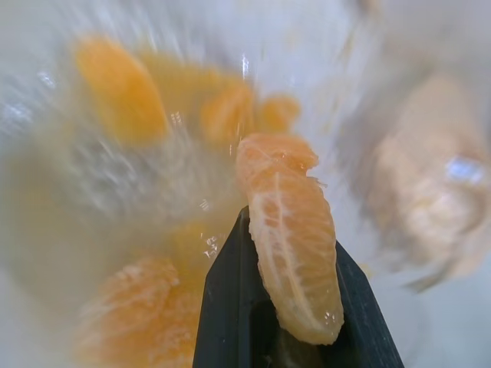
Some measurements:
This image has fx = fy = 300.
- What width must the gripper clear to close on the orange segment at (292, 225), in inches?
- 0.7in
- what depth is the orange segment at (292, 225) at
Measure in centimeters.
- 6.3cm
